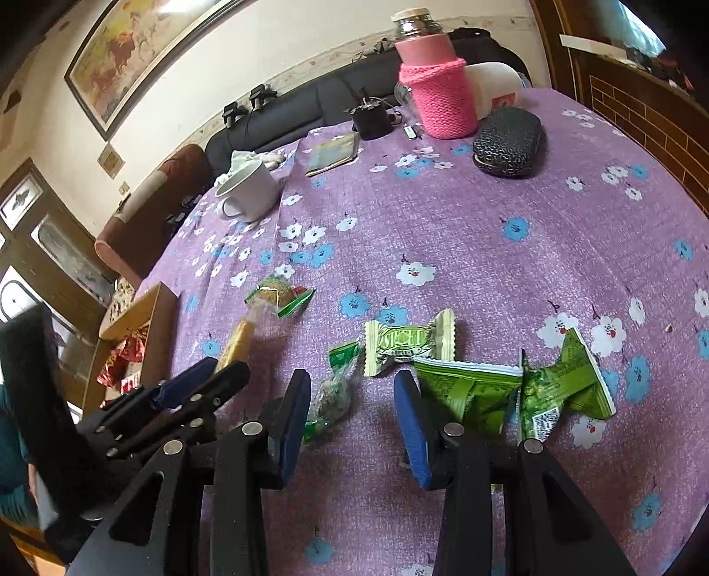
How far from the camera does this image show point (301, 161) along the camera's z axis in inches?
16.49

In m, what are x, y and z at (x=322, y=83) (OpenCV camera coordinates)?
(-0.137, -1.116, 1.029)

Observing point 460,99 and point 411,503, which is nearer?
point 411,503

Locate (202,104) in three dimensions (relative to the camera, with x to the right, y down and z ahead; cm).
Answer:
(-96.6, -131.7, 121.5)

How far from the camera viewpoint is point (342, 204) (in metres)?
0.281

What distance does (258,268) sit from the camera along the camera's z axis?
0.275 metres

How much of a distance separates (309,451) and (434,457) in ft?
0.336

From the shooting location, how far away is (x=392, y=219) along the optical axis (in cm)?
23.1

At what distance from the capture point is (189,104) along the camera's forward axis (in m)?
1.199

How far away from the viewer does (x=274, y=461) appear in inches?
2.66

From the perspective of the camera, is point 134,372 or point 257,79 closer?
point 134,372

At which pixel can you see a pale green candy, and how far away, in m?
[410,341], 0.140 m

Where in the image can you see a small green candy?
(333, 395)

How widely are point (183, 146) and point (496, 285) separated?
7.123ft

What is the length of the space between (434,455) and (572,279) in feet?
0.486

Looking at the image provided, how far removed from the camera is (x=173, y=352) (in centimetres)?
26.5

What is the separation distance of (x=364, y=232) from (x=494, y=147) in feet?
0.491

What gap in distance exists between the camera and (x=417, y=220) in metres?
0.218

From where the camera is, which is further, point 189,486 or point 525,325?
point 525,325
